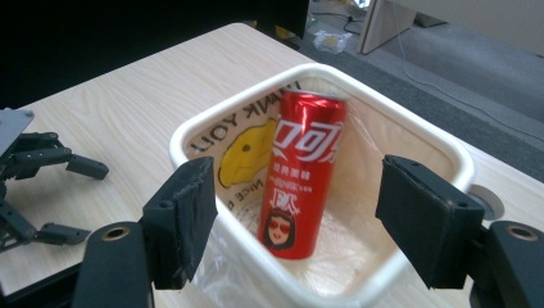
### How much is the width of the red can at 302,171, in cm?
5.0 cm

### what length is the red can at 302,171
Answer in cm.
14.2 cm

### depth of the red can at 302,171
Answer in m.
0.222 m

